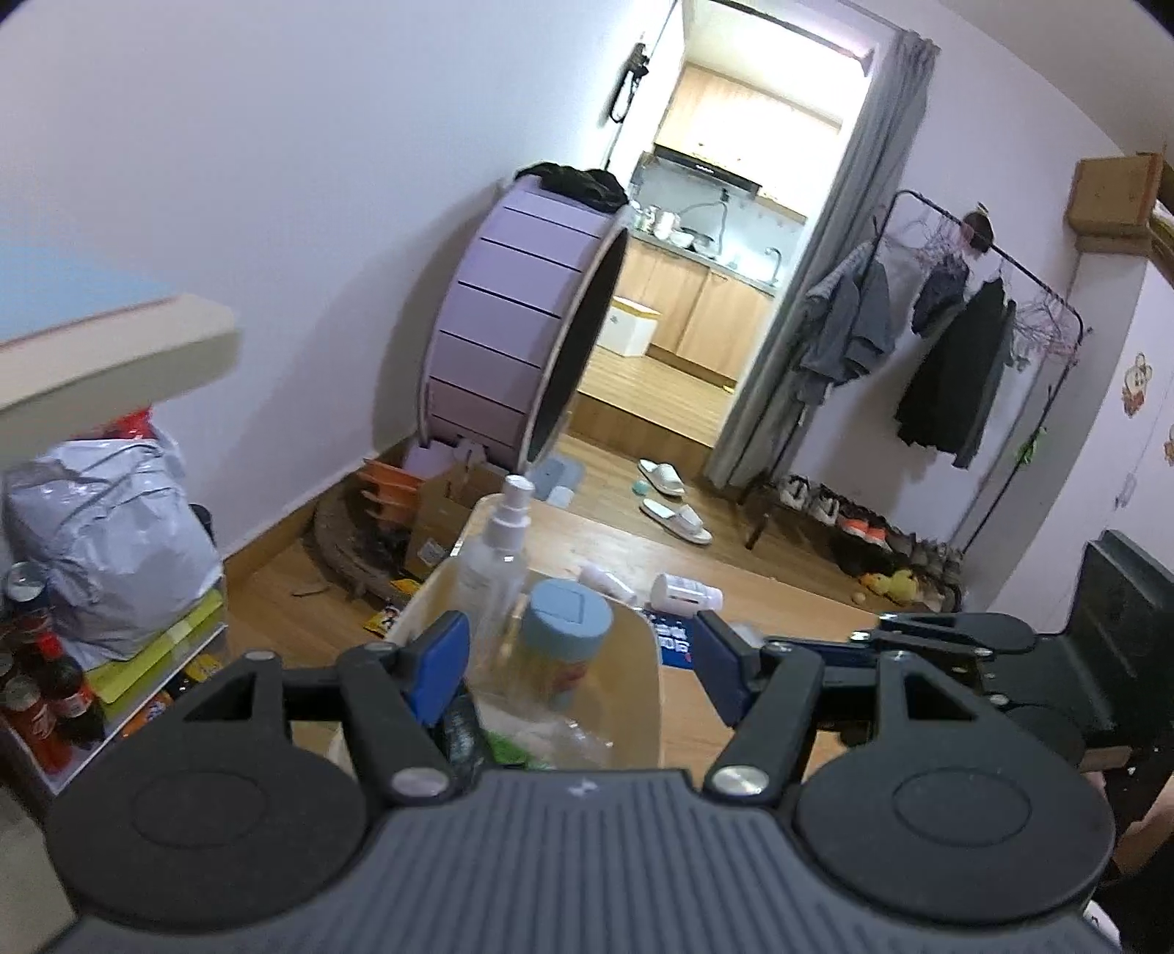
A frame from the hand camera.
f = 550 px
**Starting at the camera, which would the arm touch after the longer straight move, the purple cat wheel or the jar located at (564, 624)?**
The purple cat wheel.

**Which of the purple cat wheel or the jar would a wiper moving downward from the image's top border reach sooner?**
The purple cat wheel.

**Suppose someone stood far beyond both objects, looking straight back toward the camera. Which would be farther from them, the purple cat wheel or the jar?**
The jar.

